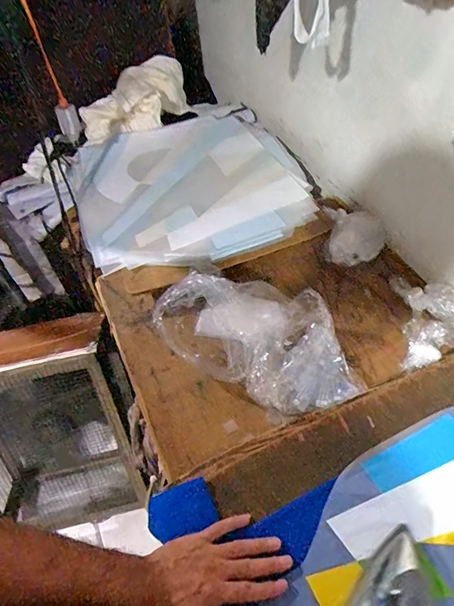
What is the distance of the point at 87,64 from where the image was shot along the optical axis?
92.1 centimetres

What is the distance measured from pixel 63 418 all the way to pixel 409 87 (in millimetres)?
1265

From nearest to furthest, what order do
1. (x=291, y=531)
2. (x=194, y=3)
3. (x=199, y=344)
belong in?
1. (x=291, y=531)
2. (x=199, y=344)
3. (x=194, y=3)

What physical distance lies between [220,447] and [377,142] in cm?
68.3

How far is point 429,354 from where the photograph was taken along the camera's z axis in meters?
0.677

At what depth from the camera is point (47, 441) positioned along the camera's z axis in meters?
1.307

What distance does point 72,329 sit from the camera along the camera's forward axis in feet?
3.667

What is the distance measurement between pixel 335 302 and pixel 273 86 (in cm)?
70.5

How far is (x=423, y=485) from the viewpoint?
0.552 metres

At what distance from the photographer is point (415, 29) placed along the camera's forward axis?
2.065ft

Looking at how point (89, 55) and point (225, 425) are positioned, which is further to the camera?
point (89, 55)

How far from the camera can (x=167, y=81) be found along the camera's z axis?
126.5 centimetres

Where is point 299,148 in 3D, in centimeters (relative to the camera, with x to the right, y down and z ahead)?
(21.4, -45.6, 119.5)

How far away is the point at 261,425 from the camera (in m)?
0.667

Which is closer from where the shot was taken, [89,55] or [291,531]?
[291,531]

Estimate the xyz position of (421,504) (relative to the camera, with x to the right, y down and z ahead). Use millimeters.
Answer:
(258, 267, 537)

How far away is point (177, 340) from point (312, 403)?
0.885 ft

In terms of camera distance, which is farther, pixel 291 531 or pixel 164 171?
pixel 164 171

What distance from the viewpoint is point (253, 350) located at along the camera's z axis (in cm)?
67.4

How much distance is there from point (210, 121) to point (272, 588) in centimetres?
113.3

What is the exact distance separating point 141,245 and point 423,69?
0.594 metres

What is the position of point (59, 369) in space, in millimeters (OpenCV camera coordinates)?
(-408, 162, 988)

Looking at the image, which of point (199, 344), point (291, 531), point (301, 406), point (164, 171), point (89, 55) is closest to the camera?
point (291, 531)
